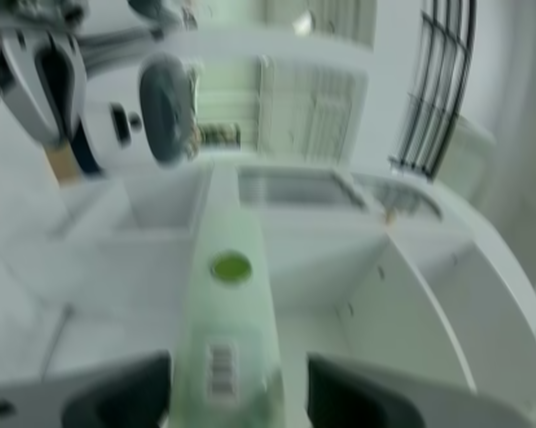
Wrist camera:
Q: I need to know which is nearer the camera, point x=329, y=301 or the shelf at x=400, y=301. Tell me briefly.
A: The nearer one is the shelf at x=400, y=301.
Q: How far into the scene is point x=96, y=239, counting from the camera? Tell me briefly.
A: Approximately 23.7 cm.
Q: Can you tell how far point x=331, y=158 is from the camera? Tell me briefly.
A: It's 233.3 cm away.
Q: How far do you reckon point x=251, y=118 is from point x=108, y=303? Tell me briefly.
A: 580.4 cm or so.
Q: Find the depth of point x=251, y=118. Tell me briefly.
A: It's 536.9 cm away.
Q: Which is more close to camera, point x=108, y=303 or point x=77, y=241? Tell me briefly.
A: Point x=77, y=241, by the look of it.
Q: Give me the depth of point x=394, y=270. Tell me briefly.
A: Somewhere near 29.6 cm.
